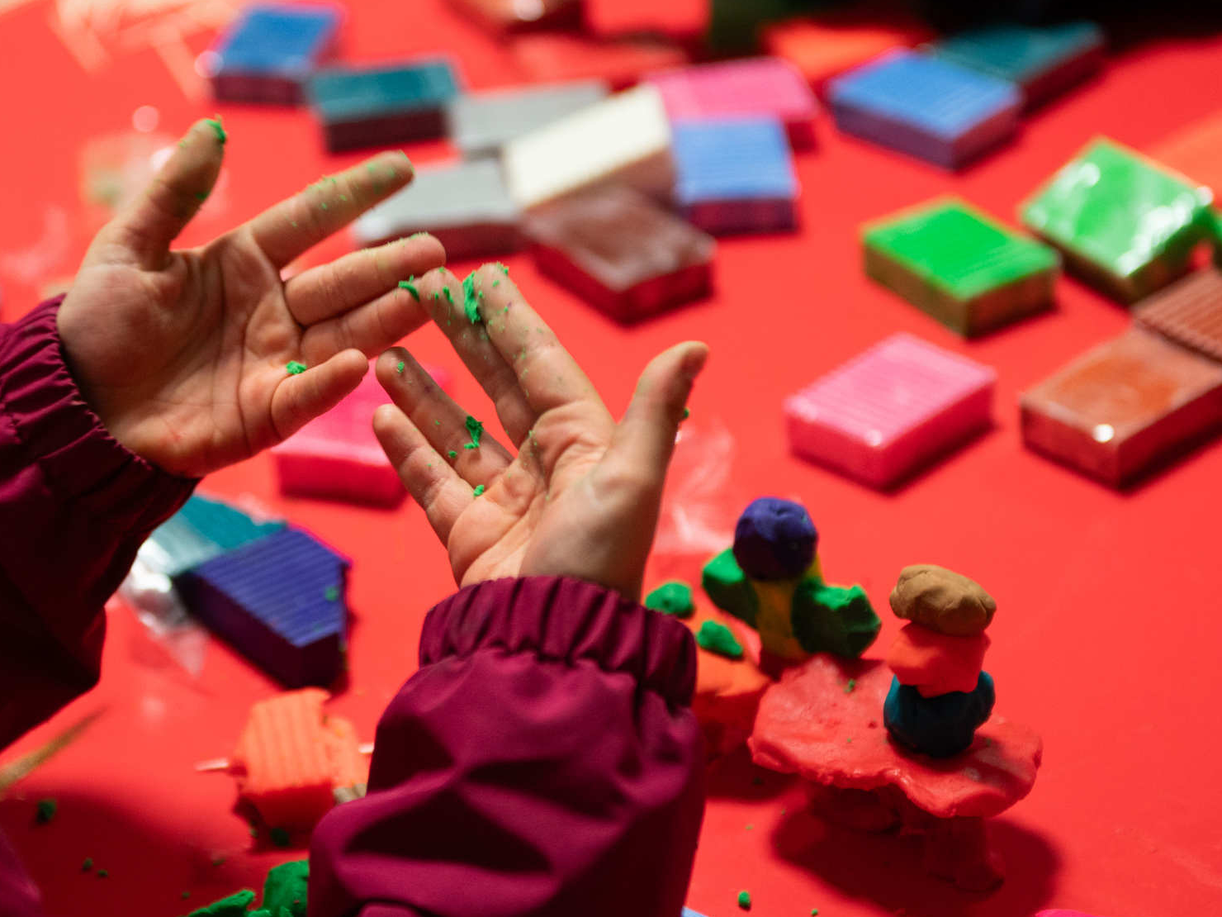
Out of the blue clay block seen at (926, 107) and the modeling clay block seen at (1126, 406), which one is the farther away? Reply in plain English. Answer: The blue clay block, I'd say.
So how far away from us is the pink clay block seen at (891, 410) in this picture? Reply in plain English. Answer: The depth is 72.1 cm.
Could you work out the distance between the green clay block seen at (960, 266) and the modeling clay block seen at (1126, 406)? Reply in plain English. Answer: About 9.6 cm, straight-line.
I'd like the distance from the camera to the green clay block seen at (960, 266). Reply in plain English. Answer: 78.2 cm from the camera.
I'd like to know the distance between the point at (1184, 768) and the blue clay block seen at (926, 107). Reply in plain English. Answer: About 33.6 cm apart.
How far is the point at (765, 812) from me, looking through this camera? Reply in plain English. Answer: It's 62.0 cm away.
